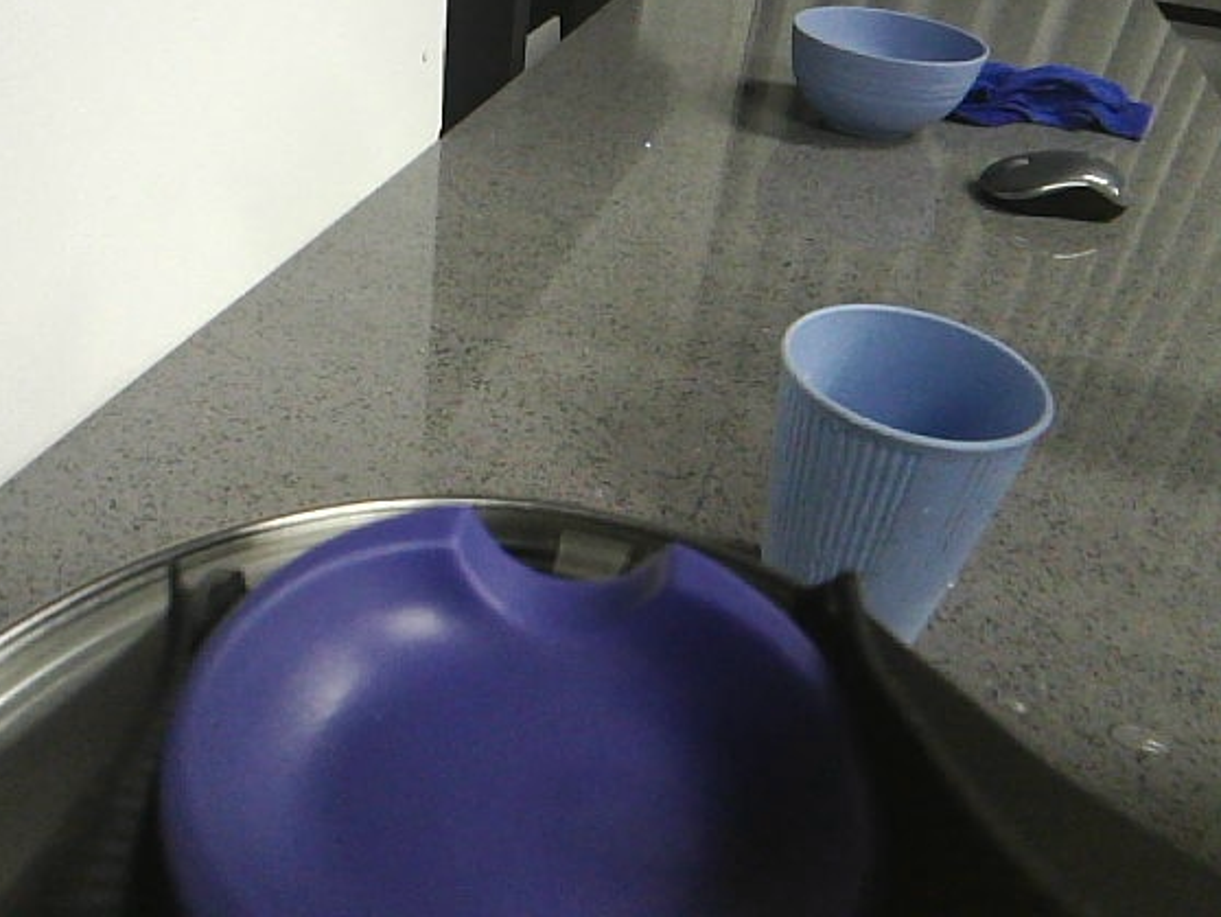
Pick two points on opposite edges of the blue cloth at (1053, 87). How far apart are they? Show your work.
True size ≈ 5.0 cm
Endpoints: (1050, 122), (1056, 65)
Size in pixels = sqrt((1056 - 1050)^2 + (122 - 65)^2) = 57 px
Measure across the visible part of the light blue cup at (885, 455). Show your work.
True size ≈ 7.3 cm
Endpoints: (779, 397), (992, 513)
Size in pixels = sqrt((992 - 779)^2 + (513 - 397)^2) = 243 px
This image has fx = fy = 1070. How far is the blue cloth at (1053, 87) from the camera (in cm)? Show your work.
Depth = focal length * true size / size in pixels = 1070 * 5.0 / 57 = 93.9 cm
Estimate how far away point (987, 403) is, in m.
0.35
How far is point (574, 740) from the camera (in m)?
0.09
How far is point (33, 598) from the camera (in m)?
0.35
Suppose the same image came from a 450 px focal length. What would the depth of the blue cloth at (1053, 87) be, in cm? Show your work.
Depth = focal length * true size / size in pixels = 450 * 5.0 / 57 = 39.5 cm
